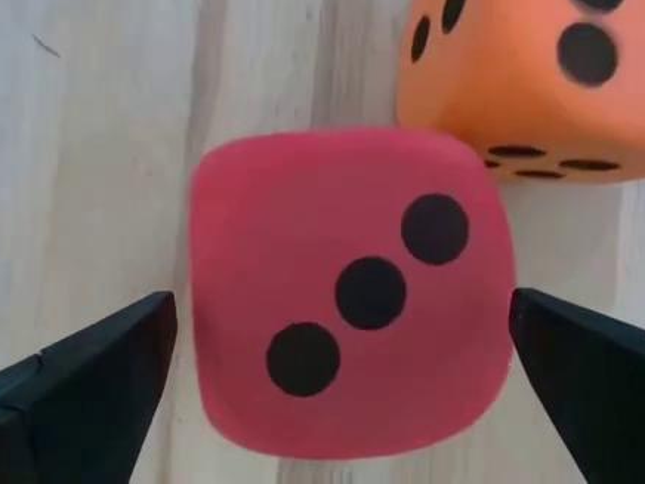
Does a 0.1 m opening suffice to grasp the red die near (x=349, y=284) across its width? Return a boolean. True
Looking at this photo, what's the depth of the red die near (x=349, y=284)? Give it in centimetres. 11 cm.
